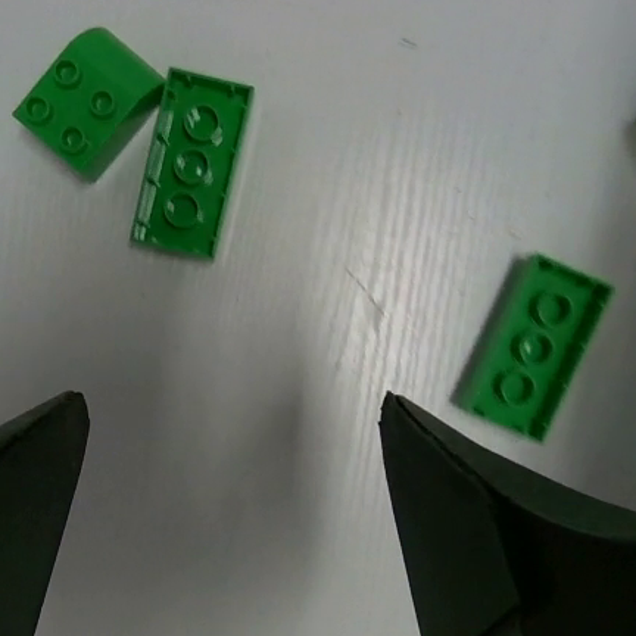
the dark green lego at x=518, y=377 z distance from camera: 21.6 cm
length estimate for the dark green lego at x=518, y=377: 6.3 cm
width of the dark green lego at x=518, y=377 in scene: 3.3 cm
